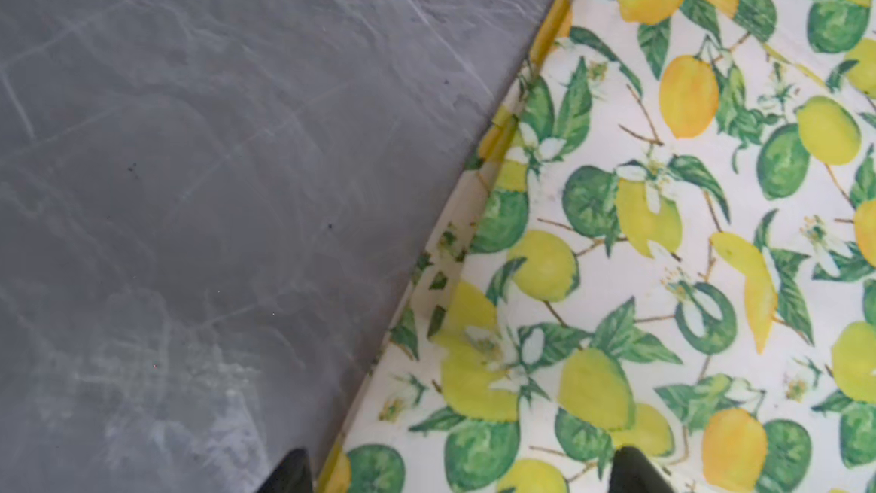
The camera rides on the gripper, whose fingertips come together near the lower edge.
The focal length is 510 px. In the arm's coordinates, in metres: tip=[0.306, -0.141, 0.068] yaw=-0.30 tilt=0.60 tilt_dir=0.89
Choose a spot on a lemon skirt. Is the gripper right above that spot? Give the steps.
Lemon skirt: at (816, 243)
Going straight down, the gripper lands at: (427, 399)
Offset right in the image ≈ 0.120 m
Offset up in the image ≈ 0.038 m
Image right, in the arm's axes = (cos(yaw), sin(yaw)) = (cos(-0.30), sin(-0.30)) = (0.955, -0.296)
Image up, in the arm's axes = (-sin(yaw), cos(yaw)) = (0.296, 0.955)
Move = offset right · image right + offset up · image up = 0.120 · (0.955, -0.296) + 0.038 · (0.296, 0.955) = (0.126, 0.001) m
Target = tip + move = (0.306, -0.141) + (0.126, 0.001) = (0.432, -0.140) m
Length of the move = √(0.126² + 0.001²) = 0.126 m
Lined up (within 0.02 m)? 0.126 ≥ 0.02, so no
